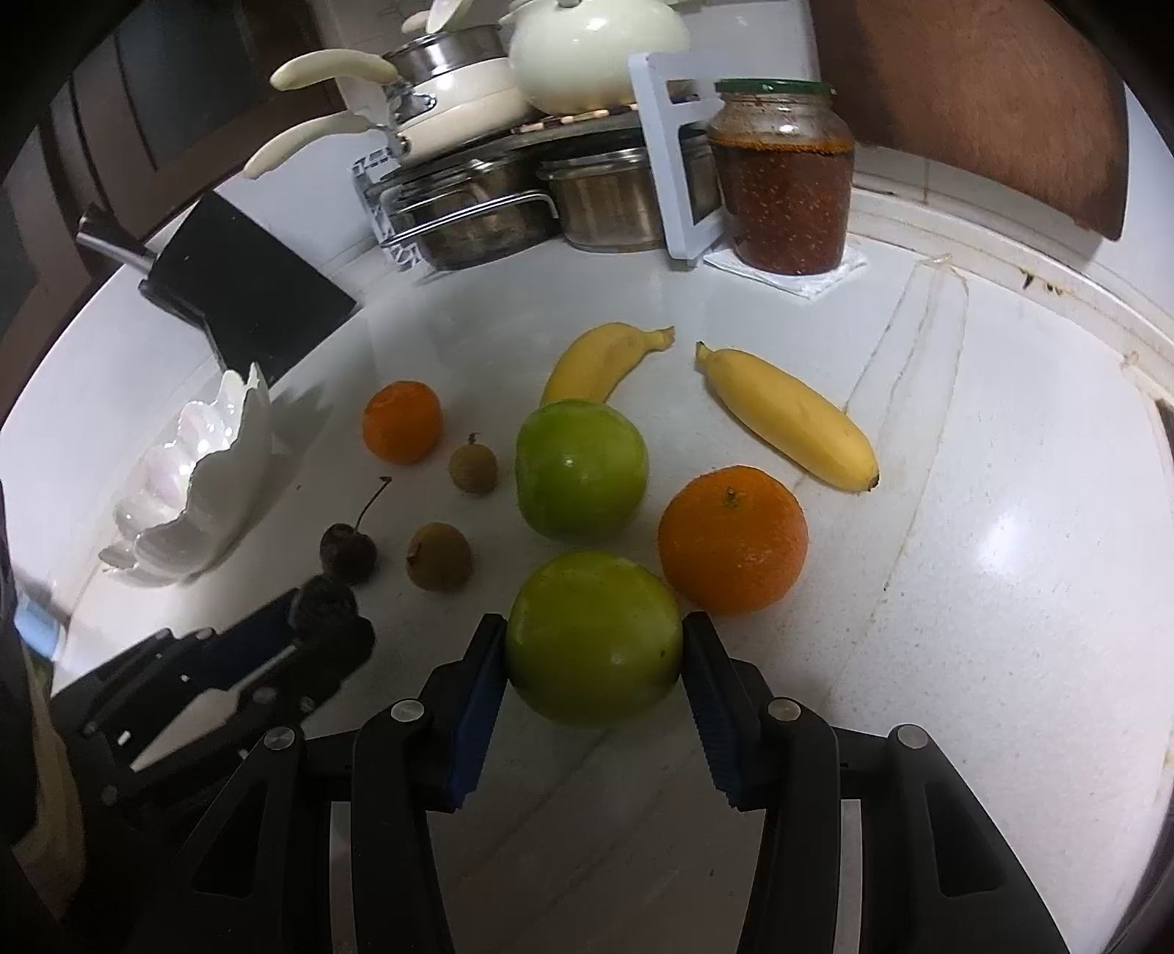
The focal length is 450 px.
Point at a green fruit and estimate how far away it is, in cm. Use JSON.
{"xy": [593, 637], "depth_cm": 10.0}
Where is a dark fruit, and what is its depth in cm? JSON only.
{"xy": [438, 551], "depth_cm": 16.4}
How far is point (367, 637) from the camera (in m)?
0.136
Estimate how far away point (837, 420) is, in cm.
15.2
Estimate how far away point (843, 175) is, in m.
0.202
